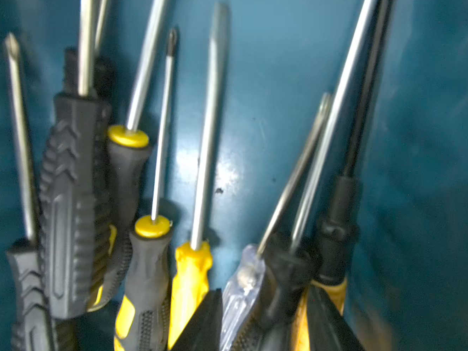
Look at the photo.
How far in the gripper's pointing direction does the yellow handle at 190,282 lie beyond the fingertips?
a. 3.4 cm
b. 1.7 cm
b
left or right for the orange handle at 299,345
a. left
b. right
b
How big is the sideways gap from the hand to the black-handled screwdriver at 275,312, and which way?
right by 0.5 cm
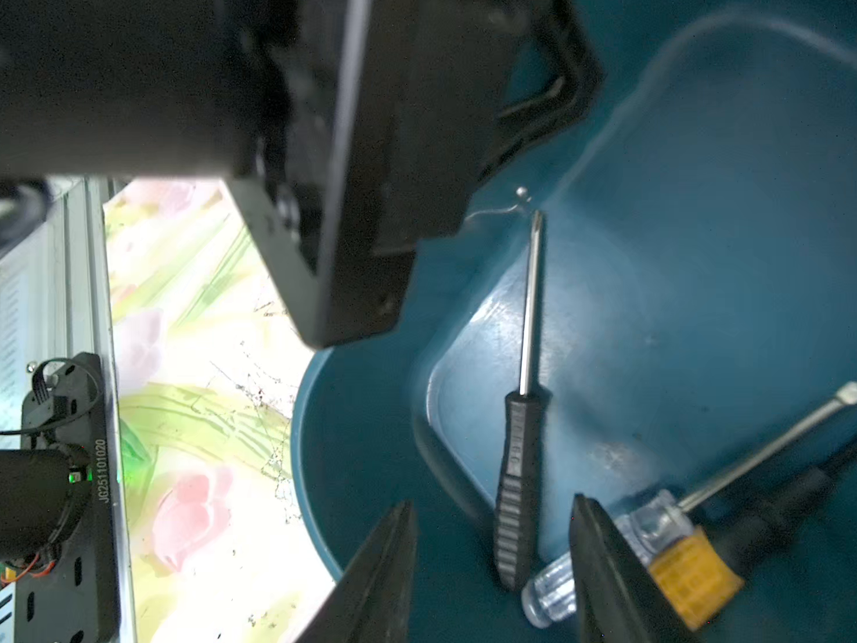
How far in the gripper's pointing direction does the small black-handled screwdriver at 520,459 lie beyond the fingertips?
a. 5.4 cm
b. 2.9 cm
a
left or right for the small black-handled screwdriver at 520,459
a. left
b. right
b
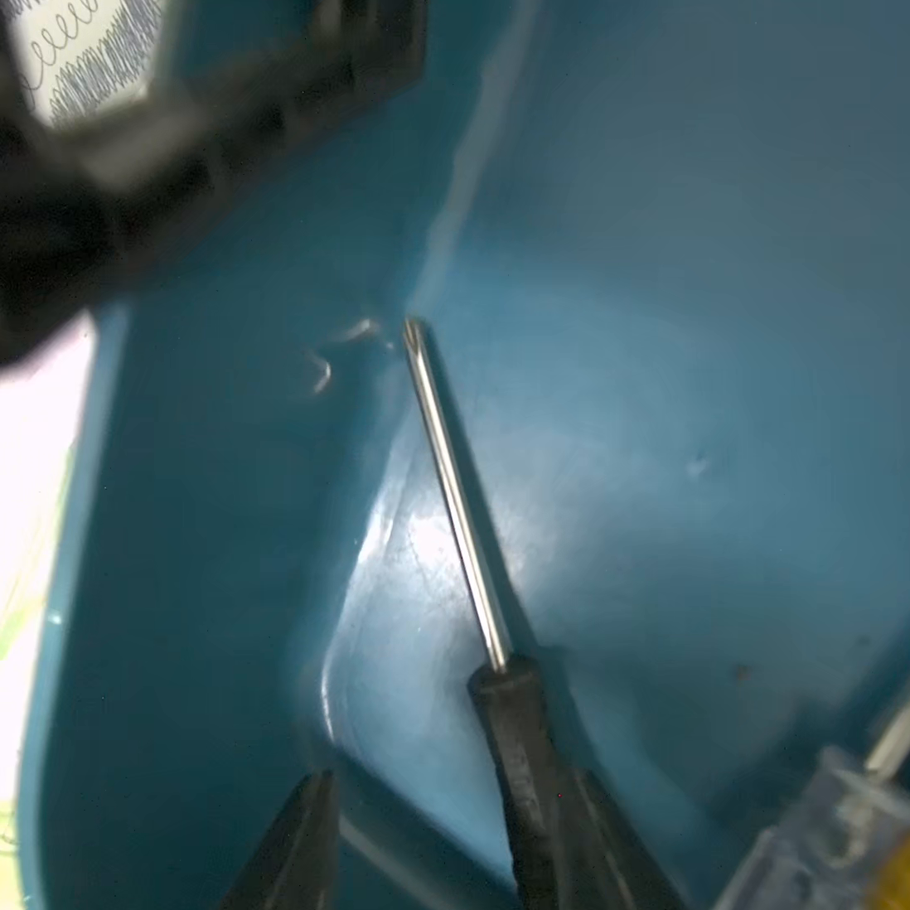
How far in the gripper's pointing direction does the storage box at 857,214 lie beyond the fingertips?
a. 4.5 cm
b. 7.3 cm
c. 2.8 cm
a
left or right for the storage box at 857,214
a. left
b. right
b
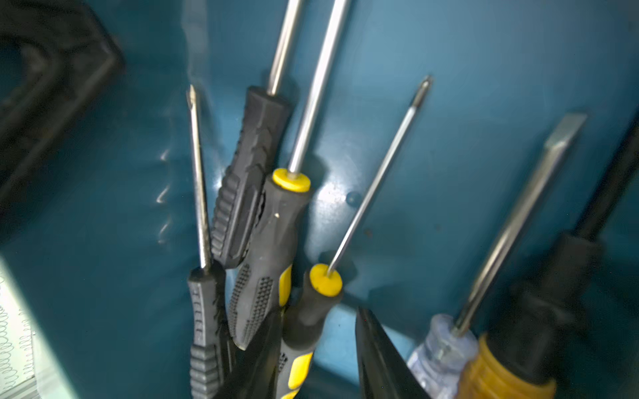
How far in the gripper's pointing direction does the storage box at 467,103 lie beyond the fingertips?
1.0 cm
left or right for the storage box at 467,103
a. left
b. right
b
